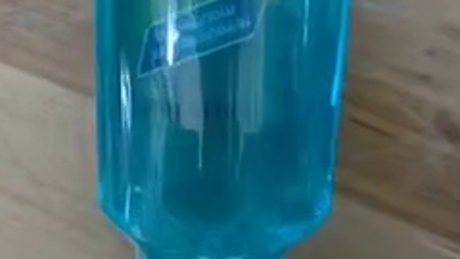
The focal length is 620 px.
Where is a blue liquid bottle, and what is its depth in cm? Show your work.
Pixel: (229, 56)
Edges: (98, 121), (340, 121)
Size in pixels = 340 - 98 = 242 px
True size ≈ 3.2 cm
Distance = focal length × true size / size in pixels = 620 × 3.2 / 242 = 8.2 cm
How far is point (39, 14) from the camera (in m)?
0.098
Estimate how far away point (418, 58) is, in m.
0.086
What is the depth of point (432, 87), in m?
0.087
